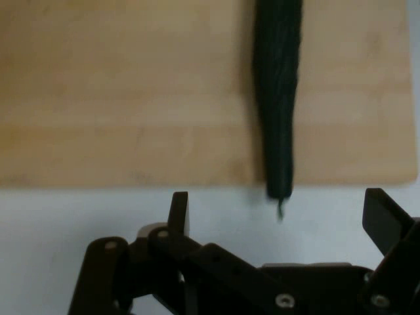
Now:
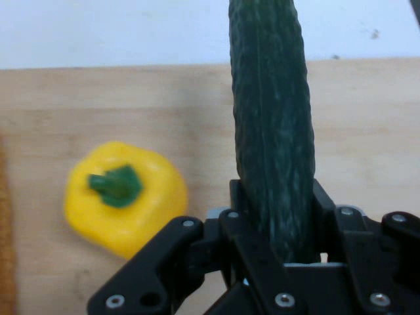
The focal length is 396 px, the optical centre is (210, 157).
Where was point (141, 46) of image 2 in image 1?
out of view
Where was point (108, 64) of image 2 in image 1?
out of view
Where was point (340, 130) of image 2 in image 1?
out of view
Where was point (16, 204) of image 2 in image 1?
out of view
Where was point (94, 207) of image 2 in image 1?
out of view
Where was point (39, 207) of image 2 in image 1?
out of view
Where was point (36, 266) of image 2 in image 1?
out of view
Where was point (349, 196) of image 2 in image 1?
out of view
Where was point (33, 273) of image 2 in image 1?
out of view
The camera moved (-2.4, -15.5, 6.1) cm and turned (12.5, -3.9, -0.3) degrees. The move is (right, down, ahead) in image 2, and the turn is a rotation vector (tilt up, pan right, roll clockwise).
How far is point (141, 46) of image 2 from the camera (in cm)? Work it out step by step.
Match in image 1: out of view, so can't triangulate
Depth by eye ≈ 40.1 cm
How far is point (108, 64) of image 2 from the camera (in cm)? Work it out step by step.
Match in image 1: out of view, so can't triangulate
Depth by eye ≈ 39.3 cm
